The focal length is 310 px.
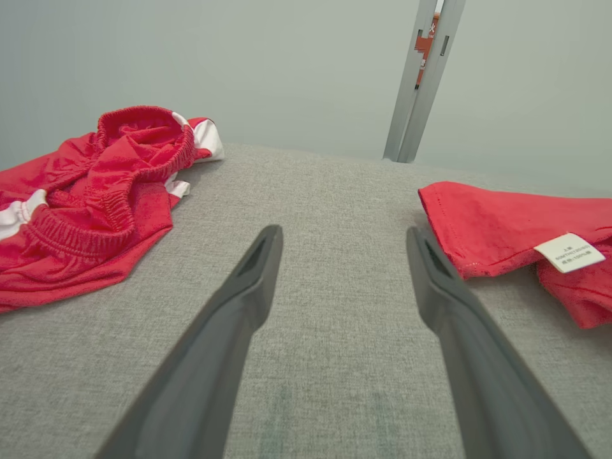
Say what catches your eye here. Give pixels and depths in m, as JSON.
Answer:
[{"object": "grey metal post", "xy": [429, 78], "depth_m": 0.587}, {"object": "pale wall", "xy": [118, 64], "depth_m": 0.612}]

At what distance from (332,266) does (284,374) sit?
0.081 m

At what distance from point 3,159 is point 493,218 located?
3.333ft

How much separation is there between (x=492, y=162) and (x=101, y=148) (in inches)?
29.03

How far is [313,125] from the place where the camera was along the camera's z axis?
0.659 meters

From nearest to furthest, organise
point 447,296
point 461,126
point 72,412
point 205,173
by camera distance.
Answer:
point 447,296 < point 72,412 < point 205,173 < point 461,126

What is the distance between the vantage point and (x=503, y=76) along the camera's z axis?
1.872ft

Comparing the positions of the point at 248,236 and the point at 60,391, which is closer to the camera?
the point at 60,391

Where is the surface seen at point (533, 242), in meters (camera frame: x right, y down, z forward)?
(0.150, 0.009, 0.191)

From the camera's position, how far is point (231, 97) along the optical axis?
2.091 ft

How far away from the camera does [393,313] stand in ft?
0.630

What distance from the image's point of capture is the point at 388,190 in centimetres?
31.1

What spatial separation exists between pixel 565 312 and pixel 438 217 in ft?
0.353

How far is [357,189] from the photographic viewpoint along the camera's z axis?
0.308m

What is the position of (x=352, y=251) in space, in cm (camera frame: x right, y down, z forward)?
(3.5, 1.6, 23.3)

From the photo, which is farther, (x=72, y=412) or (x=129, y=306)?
(x=129, y=306)

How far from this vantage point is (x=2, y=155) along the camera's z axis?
2.460 ft

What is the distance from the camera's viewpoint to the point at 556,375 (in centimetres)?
16.5
